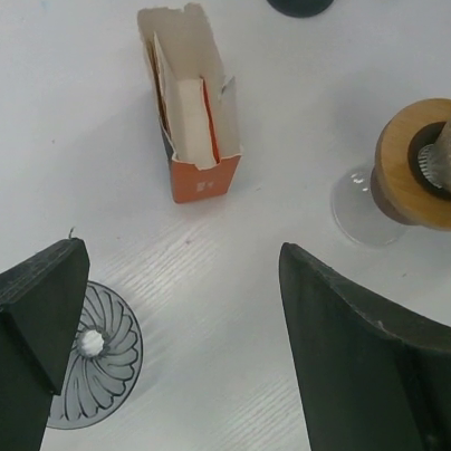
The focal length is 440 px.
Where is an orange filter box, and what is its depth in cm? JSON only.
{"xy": [194, 95], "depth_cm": 47.1}
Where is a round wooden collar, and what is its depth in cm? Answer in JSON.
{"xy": [420, 207], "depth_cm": 30.6}
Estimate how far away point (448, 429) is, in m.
0.054
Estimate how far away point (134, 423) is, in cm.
39.8
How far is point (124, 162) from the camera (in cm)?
45.8
